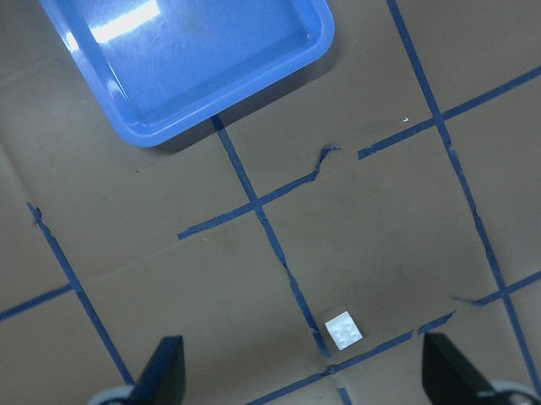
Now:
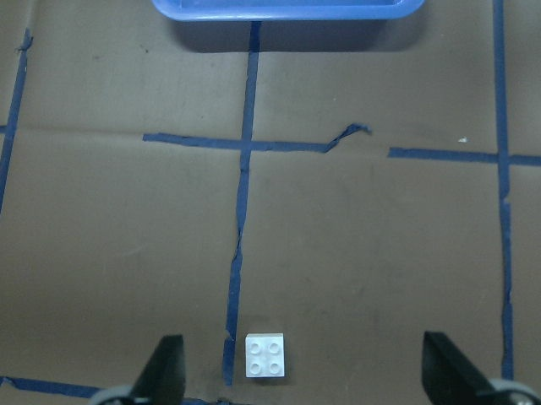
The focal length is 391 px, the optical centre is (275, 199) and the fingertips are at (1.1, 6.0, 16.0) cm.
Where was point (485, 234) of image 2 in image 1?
[446, 180]
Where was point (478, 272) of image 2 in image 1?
[451, 208]
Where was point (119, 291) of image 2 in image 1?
[227, 344]
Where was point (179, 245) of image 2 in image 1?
[249, 294]
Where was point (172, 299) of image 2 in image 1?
[264, 329]
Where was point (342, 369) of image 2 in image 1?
[393, 311]
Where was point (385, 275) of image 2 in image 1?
[393, 241]
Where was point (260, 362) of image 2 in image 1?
[344, 338]
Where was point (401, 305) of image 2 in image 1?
[412, 254]
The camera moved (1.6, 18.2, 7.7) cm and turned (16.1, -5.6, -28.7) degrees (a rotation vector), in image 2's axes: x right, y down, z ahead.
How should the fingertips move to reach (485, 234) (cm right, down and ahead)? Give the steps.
Match in image 1: (446, 180)
Lens distortion: small
Corrected for the turn = (446, 180) rotated by (-16.1, 5.6, 28.7) degrees = (462, 395)
Disparity in y = 395 - 234 = 161 px
Pixels from centre = 395 - 199 = 196 px
Depth = (focal length * move down - pixels from centre * move ahead) / disparity = (391 * 18.2 - 196 * 7.7) / 161 = (7116.2 - 1509.2) / 161 = 5607 / 161 = 34.8 cm
Right of the camera = (x - centre x) * depth / focal length = (485 - 275) * 34.8 / 391 = 18.7 cm
Down from the camera = (y - centre y) * depth / focal length = (234 - 199) * 34.8 / 391 = 3.1 cm
Offset = (right, down, depth) - fingertips = (18.7, 3.1, 34.8) - (1.1, 6.0, 16.0) = (17.6, -2.9, 18.8) cm
Would closing now pinch that exact spot? no
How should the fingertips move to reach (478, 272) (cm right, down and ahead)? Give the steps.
Match in image 1: (451, 208)
Lens distortion: small
Corrected for the turn = (451, 208) rotated by (-16.1, 5.6, 28.7) degrees = (456, 428)
Disparity in y = 428 - 272 = 156 px
Pixels from centre = 428 - 199 = 229 px
Depth = (focal length * move down - pixels from centre * move ahead) / disparity = (391 * 18.2 - 229 * 7.7) / 156 = (7116.2 - 1763.3) / 156 = 5352.9 / 156 = 34.3 cm
Right of the camera = (x - centre x) * depth / focal length = (478 - 275) * 34.3 / 391 = 17.8 cm
Down from the camera = (y - centre y) * depth / focal length = (272 - 199) * 34.3 / 391 = 6.4 cm
Offset = (right, down, depth) - fingertips = (17.8, 6.4, 34.3) - (1.1, 6.0, 16.0) = (16.7, 0.4, 18.3) cm
Would closing now pinch that exact spot? no
